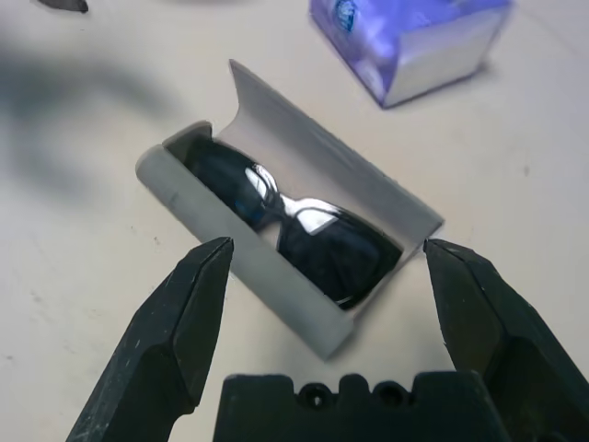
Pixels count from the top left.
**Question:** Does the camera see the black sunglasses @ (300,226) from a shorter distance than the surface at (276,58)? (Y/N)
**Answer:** Y

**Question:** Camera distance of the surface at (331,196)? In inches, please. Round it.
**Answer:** 9 in

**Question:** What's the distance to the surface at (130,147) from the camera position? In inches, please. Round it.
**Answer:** 9 in

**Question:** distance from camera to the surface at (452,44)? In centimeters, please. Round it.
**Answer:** 25 cm

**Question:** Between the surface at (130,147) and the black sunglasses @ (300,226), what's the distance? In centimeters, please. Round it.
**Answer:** 13 cm

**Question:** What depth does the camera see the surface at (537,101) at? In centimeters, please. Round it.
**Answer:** 29 cm

